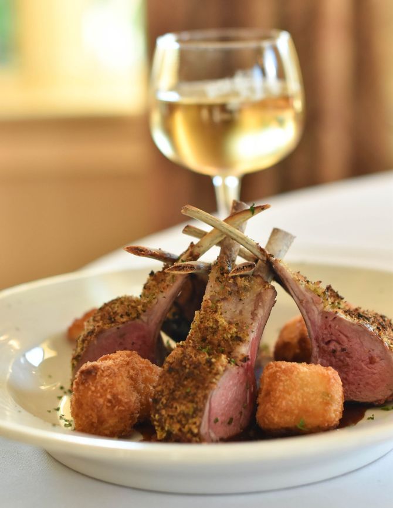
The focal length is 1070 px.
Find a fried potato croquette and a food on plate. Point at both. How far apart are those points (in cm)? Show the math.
Fried potato croquette: at (113, 393), depth: about 39.3 cm
Food on plate: at (215, 358), depth: about 38.3 cm
Offset across the image: about 4.0 cm
Depth offset = 39.3 - 38.3 = 1.0 cm
Straight-line distance = sqrt(offset across the image^2 + depth offset^2) = sqrt(4.0^2 + 1.0^2) = 4.1 cm
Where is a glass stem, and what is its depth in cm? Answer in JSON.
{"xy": [226, 193], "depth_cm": 64.6}
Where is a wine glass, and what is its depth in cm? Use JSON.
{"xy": [226, 102], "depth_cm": 60.0}
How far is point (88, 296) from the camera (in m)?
0.520
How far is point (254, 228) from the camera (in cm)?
70.7
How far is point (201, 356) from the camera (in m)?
0.383
